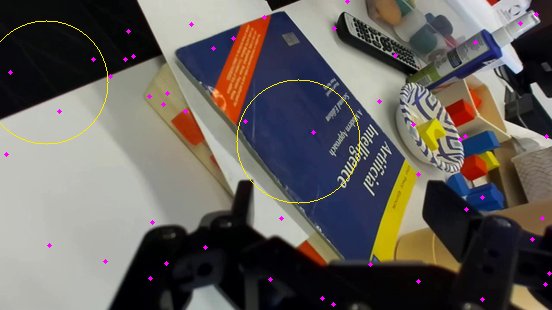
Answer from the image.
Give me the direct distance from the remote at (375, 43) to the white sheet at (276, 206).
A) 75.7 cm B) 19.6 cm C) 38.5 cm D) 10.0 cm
C
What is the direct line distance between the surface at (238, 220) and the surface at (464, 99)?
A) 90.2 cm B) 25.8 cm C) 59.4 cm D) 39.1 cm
C
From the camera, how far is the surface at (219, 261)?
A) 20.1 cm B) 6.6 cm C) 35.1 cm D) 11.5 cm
D
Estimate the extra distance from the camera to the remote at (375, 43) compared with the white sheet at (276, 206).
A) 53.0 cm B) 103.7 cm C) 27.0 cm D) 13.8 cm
C
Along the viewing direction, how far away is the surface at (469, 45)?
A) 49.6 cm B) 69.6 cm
A
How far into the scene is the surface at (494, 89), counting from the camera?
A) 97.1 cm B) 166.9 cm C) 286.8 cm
A
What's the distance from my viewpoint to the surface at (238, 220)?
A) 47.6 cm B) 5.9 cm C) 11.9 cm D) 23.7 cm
C
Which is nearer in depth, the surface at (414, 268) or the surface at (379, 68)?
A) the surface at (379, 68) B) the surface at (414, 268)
B
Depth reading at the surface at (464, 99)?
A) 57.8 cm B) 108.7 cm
A
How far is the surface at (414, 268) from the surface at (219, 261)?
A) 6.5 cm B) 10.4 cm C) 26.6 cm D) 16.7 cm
A
